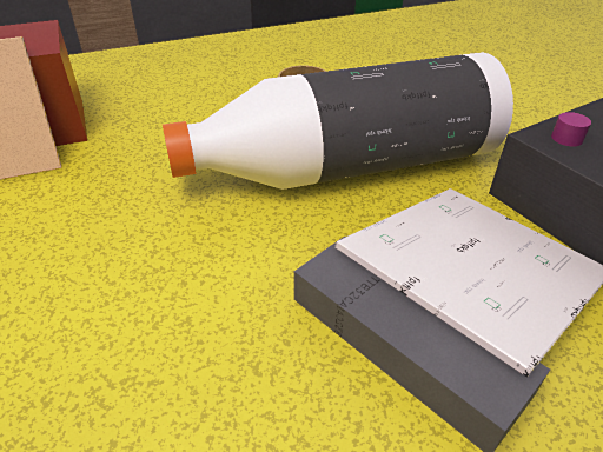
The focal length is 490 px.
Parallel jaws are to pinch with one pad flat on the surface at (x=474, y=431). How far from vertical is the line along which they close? 90 degrees.
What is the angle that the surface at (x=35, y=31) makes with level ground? 0 degrees.
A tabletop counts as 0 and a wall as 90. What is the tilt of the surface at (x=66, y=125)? 90 degrees.
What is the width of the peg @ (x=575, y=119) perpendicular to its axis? 1.6 cm.
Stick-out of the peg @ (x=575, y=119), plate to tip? 1.2 cm.
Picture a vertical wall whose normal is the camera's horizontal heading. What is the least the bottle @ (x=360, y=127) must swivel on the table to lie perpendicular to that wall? 72 degrees.
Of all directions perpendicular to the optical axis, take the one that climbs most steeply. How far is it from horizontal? 49 degrees.
